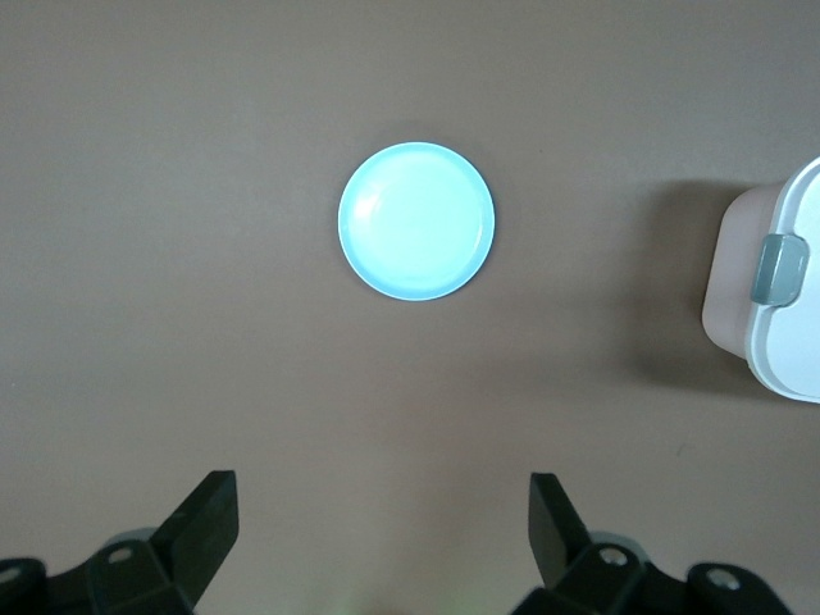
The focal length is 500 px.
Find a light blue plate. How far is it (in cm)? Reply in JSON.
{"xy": [417, 217], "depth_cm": 59.9}
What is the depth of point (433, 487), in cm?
65.9
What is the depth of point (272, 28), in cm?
57.8
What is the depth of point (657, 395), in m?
0.63
